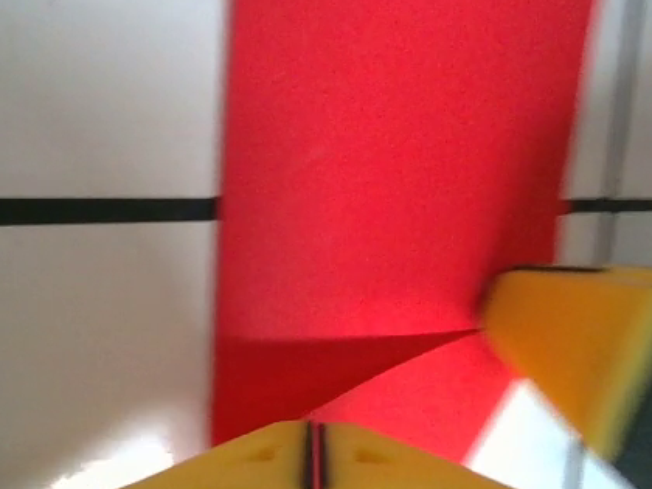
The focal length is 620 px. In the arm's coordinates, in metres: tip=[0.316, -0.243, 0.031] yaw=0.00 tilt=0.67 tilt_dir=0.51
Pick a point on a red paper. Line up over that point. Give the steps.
Red paper: at (412, 17)
Going straight down, the gripper lands at: (247, 400)
Offset right in the image: about 0.035 m
Offset up in the image: about 0.070 m
Image right, in the arm's axes = (cos(yaw), sin(yaw)) = (cos(0.00), sin(0.00)) = (1.000, 0.000)
Image up, in the arm's axes = (-sin(yaw), cos(yaw)) = (0.000, 1.000)
Move = offset right * image right + offset up * image up = 0.035 * (1.000, 0.000) + 0.070 * (0.000, 1.000) = (0.035, 0.070) m
Goal = tip + move = (0.316, -0.243) + (0.035, 0.070) = (0.351, -0.173) m
Distance to move = sqrt(0.035^2 + 0.070^2) = 0.078 m
Lined up to begin with (within 0.02 m)? 0.078 >= 0.02, so no
